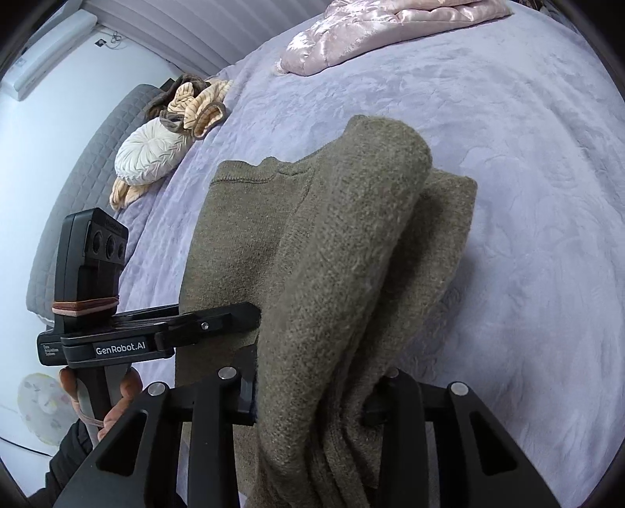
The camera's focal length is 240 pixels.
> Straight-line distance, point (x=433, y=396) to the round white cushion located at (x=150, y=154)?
35.8 inches
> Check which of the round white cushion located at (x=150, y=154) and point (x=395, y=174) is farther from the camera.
the round white cushion located at (x=150, y=154)
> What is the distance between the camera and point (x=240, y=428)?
5.0 inches
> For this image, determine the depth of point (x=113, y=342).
3.7 inches
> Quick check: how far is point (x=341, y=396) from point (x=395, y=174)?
2.9 inches
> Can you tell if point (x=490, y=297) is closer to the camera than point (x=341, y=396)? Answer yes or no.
no
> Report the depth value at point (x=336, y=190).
2.5 inches
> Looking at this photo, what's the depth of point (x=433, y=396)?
2.7 inches
